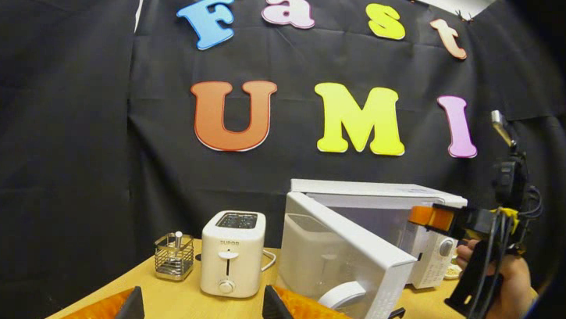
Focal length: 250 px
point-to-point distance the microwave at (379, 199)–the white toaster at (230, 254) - 30.7 cm
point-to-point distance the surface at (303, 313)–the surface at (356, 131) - 84.1 cm
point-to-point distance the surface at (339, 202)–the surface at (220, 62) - 73.1 cm
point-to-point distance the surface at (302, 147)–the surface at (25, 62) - 98.6 cm
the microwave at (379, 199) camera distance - 46.6 cm
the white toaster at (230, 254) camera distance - 40.6 cm
